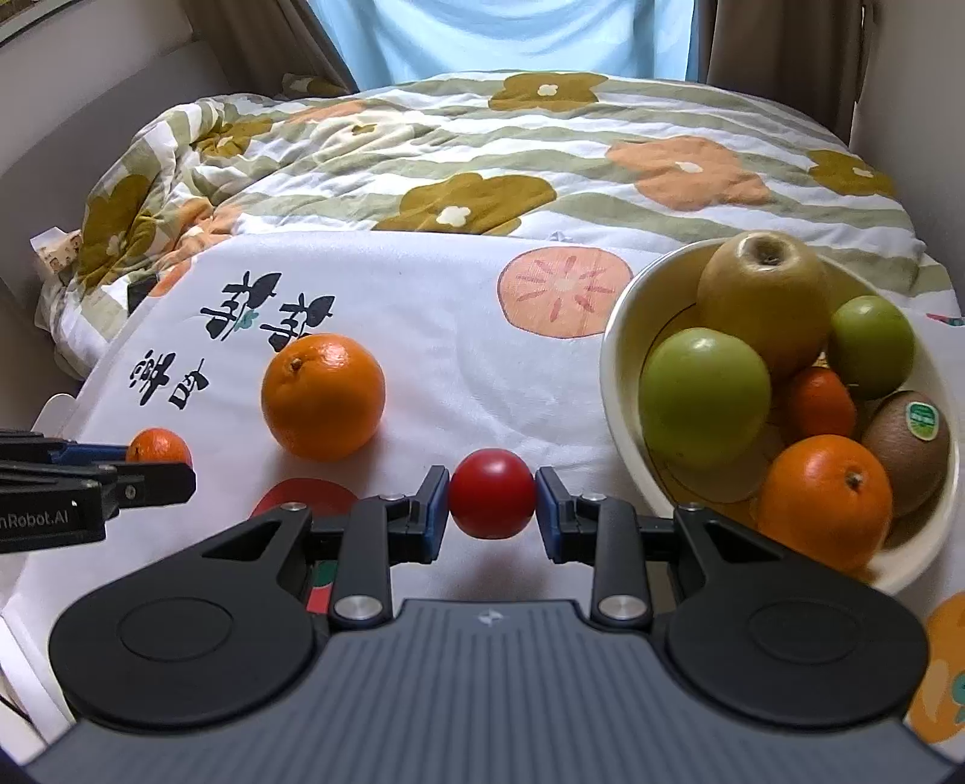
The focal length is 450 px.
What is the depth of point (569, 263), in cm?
27.6
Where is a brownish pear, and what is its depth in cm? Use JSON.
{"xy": [763, 298], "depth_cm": 16.7}
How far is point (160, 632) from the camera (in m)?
0.04
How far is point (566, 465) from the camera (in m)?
0.20
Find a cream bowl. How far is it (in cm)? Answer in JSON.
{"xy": [622, 338], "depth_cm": 19.1}
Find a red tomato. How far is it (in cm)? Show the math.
Location: (492, 500)
Edges: (490, 540), (494, 449)
Apparent size = √((494 - 490)² + (540 - 449)²) = 91 px
Physical size ≈ 2.8 cm
Depth = focal length × physical size / apparent size = 450 × 2.8 / 91 = 13.8 cm
